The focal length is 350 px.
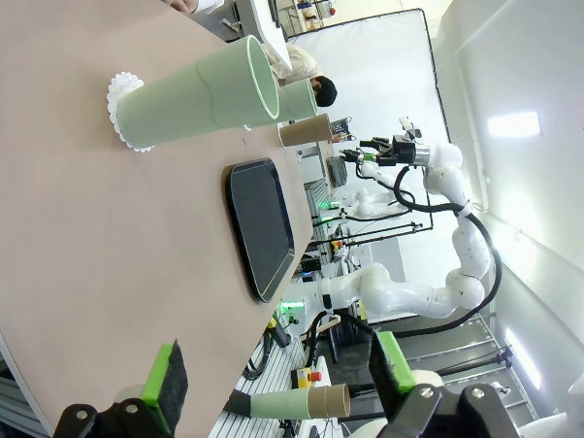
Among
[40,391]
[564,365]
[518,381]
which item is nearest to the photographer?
[40,391]

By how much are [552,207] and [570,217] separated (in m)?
0.268

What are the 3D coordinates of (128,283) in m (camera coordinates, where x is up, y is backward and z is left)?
(-0.060, -0.304, 0.154)

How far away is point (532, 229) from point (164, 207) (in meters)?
3.621

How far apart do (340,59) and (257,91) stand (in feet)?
11.327

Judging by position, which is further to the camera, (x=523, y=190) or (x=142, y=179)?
(x=523, y=190)

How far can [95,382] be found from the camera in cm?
22.9

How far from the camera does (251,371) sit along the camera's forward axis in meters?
0.875

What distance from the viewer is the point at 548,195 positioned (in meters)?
2.603

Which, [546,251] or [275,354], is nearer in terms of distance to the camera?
[275,354]

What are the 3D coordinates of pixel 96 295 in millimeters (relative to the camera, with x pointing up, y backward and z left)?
(-64, -258, 163)

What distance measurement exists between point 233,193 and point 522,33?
10.450 feet

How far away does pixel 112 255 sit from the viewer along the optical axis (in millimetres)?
289

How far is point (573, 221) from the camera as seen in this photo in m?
2.297

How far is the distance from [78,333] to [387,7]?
4781 millimetres

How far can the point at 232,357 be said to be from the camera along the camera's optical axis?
48.6 cm

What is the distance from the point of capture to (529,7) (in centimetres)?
209.7

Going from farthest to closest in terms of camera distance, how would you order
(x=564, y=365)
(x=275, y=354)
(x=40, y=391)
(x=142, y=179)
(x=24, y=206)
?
1. (x=564, y=365)
2. (x=275, y=354)
3. (x=142, y=179)
4. (x=24, y=206)
5. (x=40, y=391)

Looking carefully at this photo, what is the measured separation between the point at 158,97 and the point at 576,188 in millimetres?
3091

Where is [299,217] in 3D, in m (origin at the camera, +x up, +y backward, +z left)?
(0.007, -1.202, -0.025)

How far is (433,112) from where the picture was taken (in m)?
3.385

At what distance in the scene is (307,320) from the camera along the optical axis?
46.85 inches
